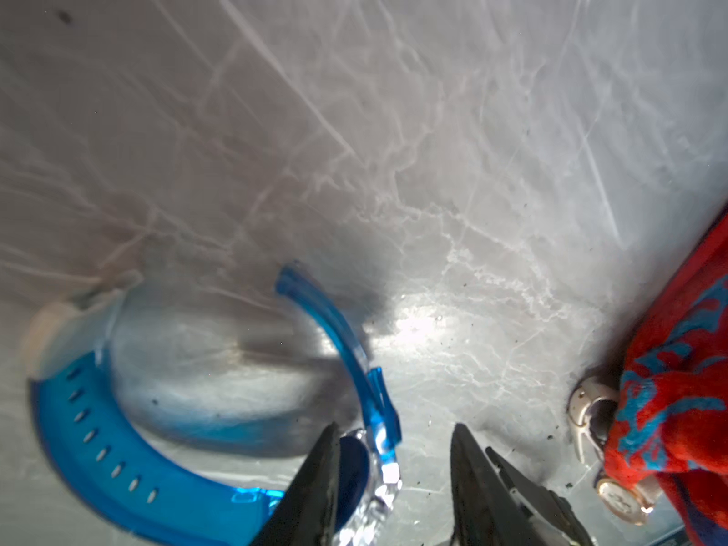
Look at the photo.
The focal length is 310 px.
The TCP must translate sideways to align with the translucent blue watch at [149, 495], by 8 centimeters to the left.
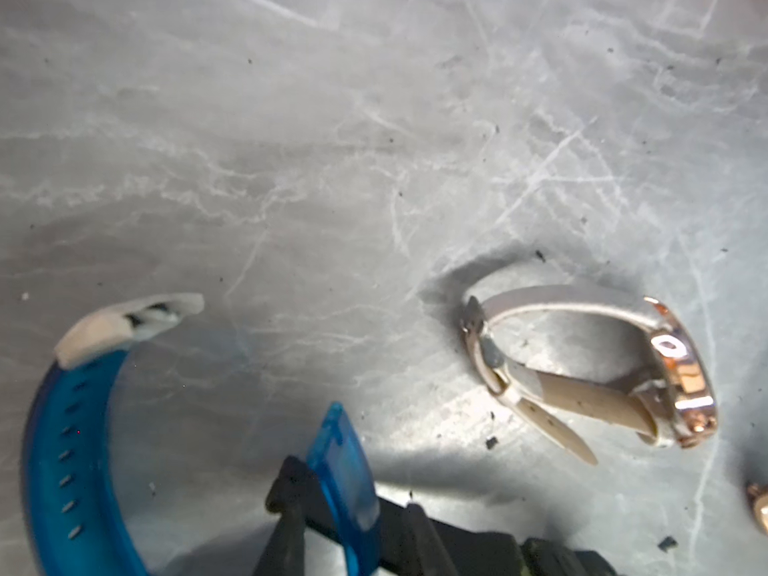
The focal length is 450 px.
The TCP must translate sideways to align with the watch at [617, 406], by 7 centimeters to the right.
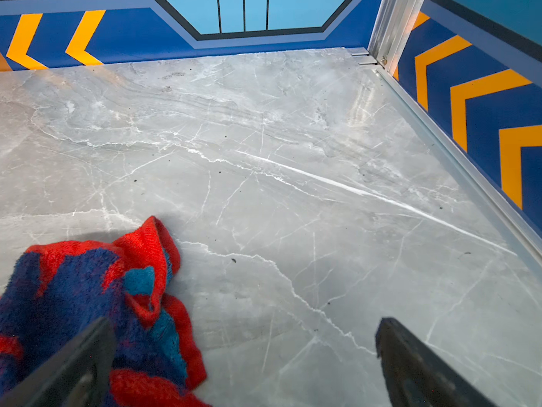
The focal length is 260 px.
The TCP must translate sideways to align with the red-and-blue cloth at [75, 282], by 10 centimeters to the left.
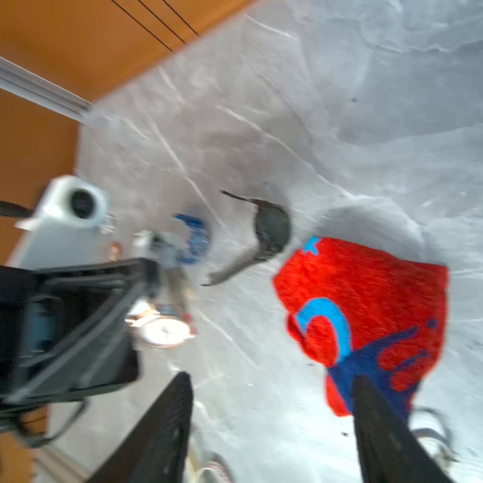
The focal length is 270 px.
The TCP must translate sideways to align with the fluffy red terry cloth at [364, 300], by 7 centimeters to the right.
